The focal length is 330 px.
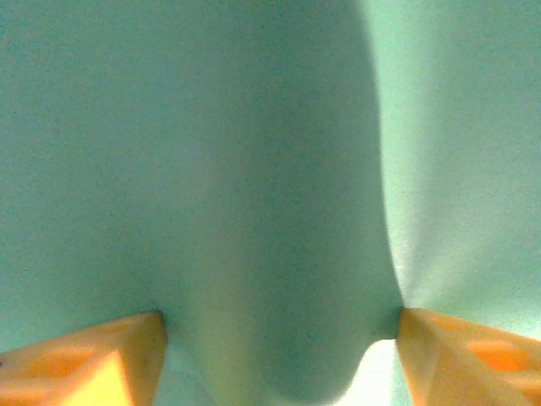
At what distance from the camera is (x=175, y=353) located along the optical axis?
0.096 meters

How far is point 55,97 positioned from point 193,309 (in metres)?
0.060

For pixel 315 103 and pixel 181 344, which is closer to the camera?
pixel 315 103

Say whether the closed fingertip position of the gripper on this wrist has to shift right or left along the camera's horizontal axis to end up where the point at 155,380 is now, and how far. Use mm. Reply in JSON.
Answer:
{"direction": "left", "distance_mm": 33}

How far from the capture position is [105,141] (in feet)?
0.238

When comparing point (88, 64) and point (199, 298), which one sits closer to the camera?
point (88, 64)

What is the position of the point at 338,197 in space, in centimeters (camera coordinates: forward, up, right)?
(7.7, 0.1, 1.5)

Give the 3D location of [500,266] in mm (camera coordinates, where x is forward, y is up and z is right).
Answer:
(84, -16, 58)

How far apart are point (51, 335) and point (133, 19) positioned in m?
0.087

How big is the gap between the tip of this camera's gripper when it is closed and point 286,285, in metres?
0.015

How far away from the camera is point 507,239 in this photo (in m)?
0.081

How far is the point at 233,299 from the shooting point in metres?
0.088

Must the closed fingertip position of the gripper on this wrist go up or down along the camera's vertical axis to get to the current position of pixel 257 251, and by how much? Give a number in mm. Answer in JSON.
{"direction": "up", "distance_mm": 23}

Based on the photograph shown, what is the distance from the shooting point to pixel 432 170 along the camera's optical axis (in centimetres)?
7.5

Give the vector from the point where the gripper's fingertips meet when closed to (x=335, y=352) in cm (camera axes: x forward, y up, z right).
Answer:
(0.2, -0.8, 1.6)

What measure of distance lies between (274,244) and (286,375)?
0.045m

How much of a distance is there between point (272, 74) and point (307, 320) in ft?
0.208

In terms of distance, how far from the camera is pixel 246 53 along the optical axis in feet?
0.216

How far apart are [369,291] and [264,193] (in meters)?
0.039

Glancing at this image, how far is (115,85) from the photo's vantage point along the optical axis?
0.068 m

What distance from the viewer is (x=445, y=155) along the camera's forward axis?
0.073 metres

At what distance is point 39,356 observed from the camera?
0.067m

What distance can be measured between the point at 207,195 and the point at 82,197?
0.097 feet

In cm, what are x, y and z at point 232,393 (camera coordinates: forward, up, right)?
(10.2, -5.9, -1.3)

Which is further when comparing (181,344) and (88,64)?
(181,344)
